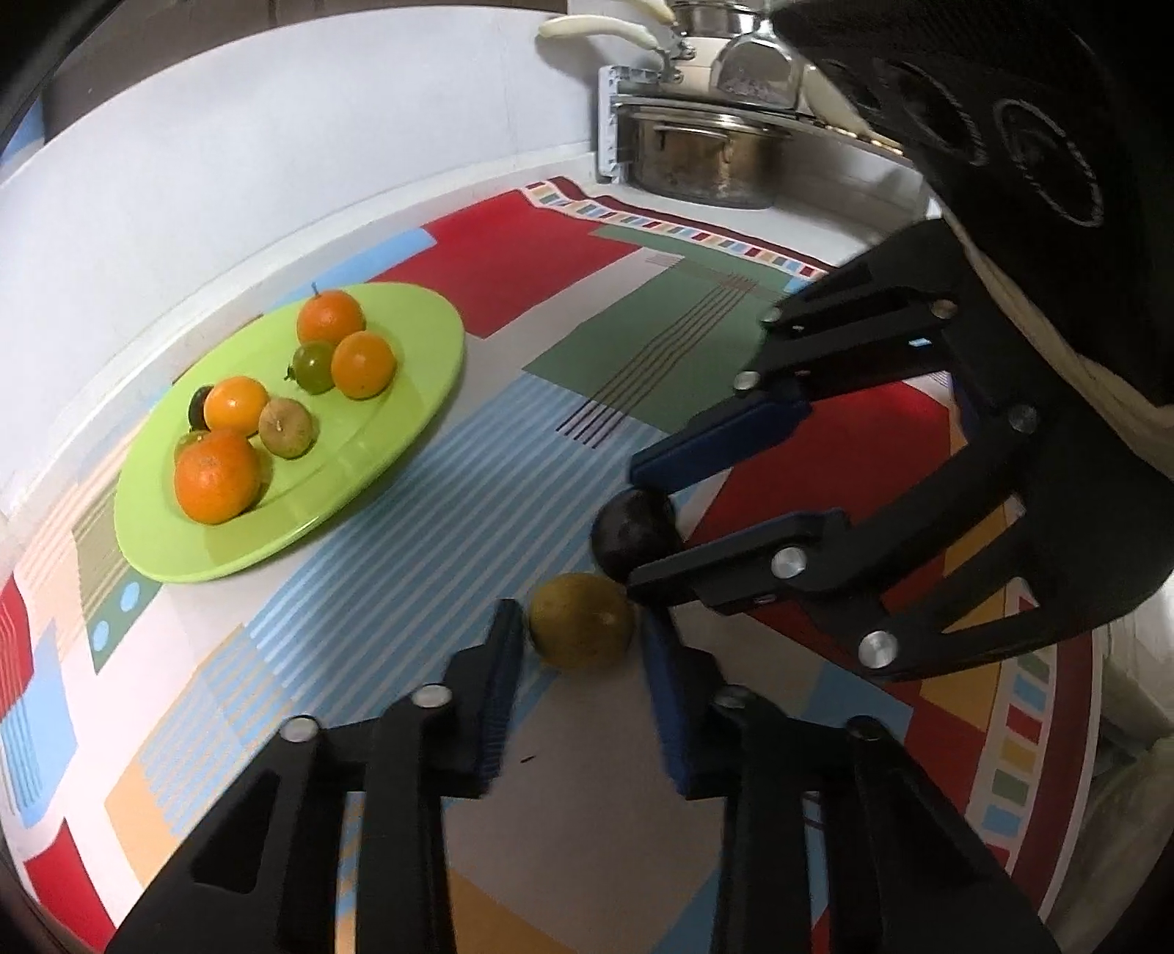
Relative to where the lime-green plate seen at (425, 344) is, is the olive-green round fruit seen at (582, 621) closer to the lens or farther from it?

Closer

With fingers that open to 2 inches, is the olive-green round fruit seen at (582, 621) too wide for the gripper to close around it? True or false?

False

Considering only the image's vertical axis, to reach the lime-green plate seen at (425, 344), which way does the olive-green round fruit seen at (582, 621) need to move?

Up

